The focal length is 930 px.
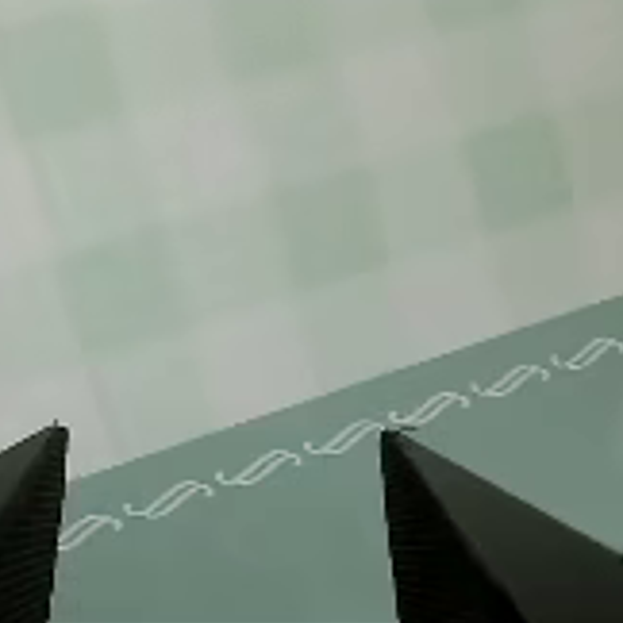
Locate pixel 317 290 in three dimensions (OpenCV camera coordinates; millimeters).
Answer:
(2, -8, 337)

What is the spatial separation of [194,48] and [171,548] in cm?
17.7

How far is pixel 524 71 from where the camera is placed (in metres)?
0.354

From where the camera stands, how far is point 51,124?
30.6cm

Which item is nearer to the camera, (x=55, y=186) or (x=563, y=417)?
(x=55, y=186)

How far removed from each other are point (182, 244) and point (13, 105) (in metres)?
0.073

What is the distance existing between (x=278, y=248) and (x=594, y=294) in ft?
0.423

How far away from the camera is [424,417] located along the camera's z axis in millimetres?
355

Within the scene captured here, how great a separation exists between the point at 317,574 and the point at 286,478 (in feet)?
0.129

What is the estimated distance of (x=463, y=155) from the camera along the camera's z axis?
1.149ft

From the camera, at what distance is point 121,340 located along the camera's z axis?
0.318 m

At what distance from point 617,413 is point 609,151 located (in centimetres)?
10.3

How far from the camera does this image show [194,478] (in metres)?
0.329

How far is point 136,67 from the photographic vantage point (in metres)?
0.313

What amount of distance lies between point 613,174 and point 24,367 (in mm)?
234

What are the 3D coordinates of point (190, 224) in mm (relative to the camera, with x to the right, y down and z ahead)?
(-42, -30, 322)

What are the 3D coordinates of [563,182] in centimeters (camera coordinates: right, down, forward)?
(9.6, -4.9, 36.3)

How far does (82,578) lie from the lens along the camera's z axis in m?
0.320

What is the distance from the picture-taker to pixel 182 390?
32.6 cm
